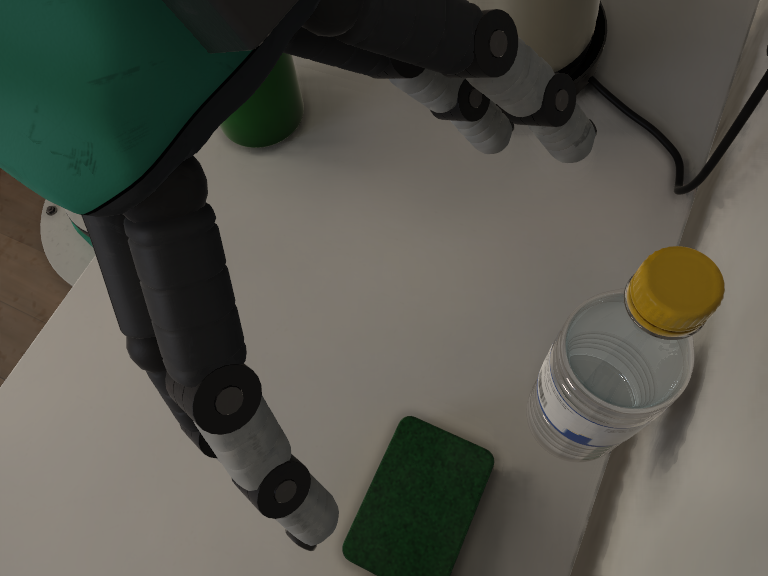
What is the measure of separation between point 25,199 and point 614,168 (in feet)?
4.834

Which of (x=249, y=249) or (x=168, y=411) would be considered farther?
(x=249, y=249)

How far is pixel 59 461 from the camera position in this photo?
0.448m

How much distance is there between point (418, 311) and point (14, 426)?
12.00 inches

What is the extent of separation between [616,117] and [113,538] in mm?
499

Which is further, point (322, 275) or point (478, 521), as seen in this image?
point (322, 275)

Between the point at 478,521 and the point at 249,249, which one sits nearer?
the point at 478,521

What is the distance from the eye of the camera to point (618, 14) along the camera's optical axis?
584mm

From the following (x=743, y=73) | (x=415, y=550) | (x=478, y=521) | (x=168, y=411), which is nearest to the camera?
(x=415, y=550)

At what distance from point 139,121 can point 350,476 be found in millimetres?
351

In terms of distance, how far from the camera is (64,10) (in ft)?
0.354

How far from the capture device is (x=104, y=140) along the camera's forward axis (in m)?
0.114

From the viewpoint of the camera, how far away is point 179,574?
411 mm

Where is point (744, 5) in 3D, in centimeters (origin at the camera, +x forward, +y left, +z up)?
(57.7, -32.6, 25.5)

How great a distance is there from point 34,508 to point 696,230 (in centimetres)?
53.2

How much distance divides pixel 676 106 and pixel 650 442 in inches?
11.86

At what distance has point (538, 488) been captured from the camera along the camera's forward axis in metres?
0.417

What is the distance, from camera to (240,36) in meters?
0.105

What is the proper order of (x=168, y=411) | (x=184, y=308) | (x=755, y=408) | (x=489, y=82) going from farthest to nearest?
(x=168, y=411), (x=755, y=408), (x=489, y=82), (x=184, y=308)

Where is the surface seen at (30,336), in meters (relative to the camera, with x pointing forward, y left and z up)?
(1.384, 0.767, -0.105)

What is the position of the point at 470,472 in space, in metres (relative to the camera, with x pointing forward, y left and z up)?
(0.393, -0.053, -0.114)

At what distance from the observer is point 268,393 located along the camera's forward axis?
457 millimetres

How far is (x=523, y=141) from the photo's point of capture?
53.2 cm
